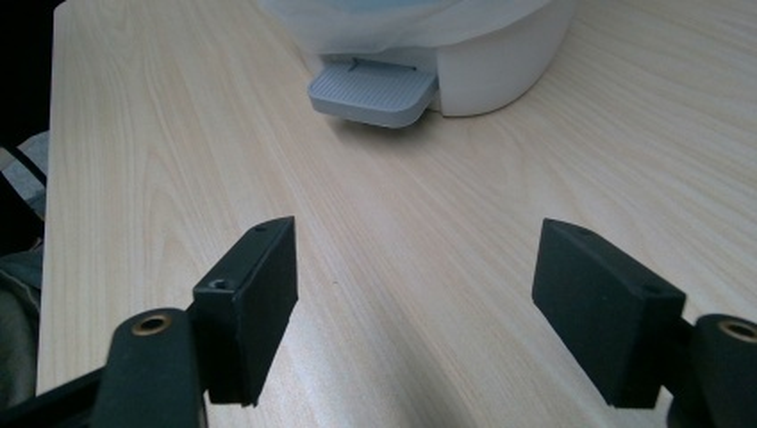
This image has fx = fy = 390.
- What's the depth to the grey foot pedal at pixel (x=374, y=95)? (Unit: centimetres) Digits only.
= 20
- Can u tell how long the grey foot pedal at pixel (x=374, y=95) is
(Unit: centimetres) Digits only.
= 7
